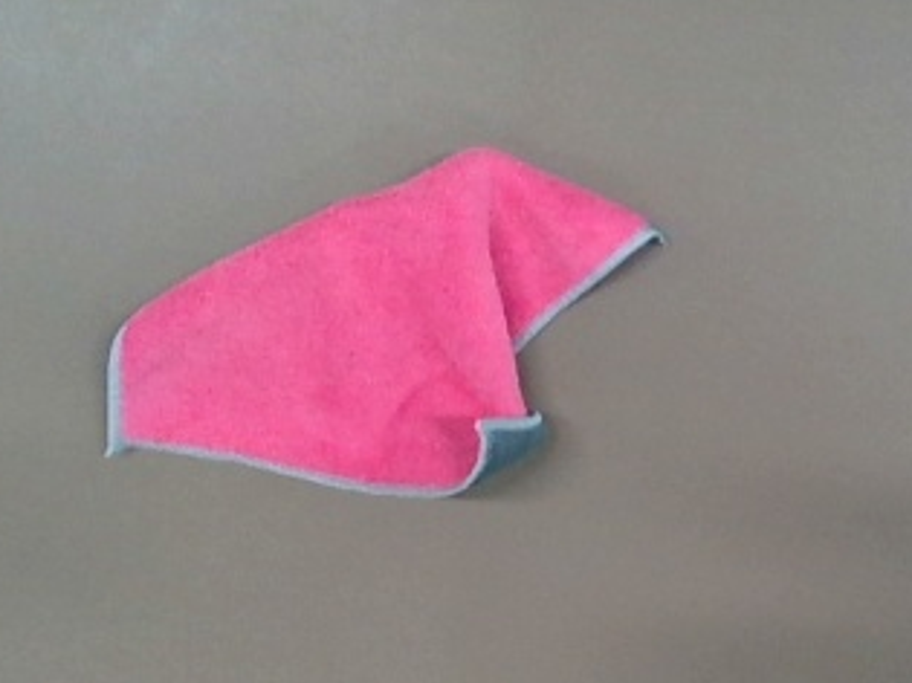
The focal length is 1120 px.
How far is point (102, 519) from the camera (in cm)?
58.3
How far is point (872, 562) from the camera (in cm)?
59.1
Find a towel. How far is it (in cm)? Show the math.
Location: (357, 342)
Edge pixels: (187, 453), (646, 224)
Apparent size = √((646 - 187)² + (453 - 224)²) = 513 px
True size ≈ 26.0 cm
Depth = focal length × true size / apparent size = 1120 × 26.0 / 513 = 56.8 cm
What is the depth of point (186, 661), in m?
0.599
